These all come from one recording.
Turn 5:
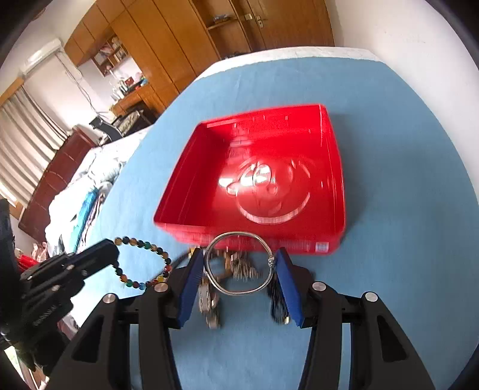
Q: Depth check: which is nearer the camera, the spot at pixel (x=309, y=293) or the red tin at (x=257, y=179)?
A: Closer: the spot at pixel (x=309, y=293)
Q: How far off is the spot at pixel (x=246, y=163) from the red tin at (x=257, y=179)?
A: They're about 46 mm apart.
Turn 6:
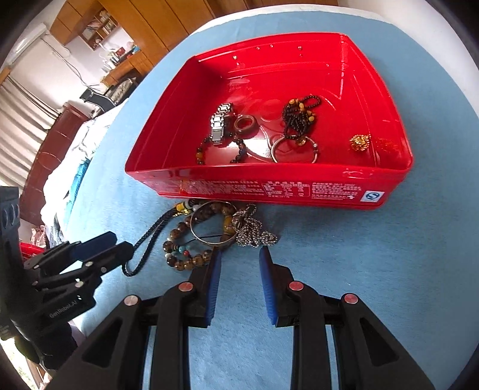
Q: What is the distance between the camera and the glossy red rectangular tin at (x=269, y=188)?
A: It's about 128 mm away.
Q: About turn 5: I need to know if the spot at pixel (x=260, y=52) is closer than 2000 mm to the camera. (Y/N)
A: Y.
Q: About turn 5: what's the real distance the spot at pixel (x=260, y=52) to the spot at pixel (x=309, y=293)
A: 1156 mm or so.
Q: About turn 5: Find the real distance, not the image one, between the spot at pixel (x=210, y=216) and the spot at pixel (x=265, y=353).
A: Around 217 mm, point to point.
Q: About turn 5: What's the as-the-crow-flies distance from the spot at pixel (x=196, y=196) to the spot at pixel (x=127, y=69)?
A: roughly 3283 mm
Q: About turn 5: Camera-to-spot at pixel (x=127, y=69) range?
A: About 1962 mm.
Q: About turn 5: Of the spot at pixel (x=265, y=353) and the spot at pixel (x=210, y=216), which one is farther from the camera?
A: The spot at pixel (x=210, y=216) is further away.
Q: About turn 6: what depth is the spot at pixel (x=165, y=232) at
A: 188 mm.
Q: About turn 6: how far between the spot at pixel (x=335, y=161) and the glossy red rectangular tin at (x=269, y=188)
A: Estimated: 75 mm.
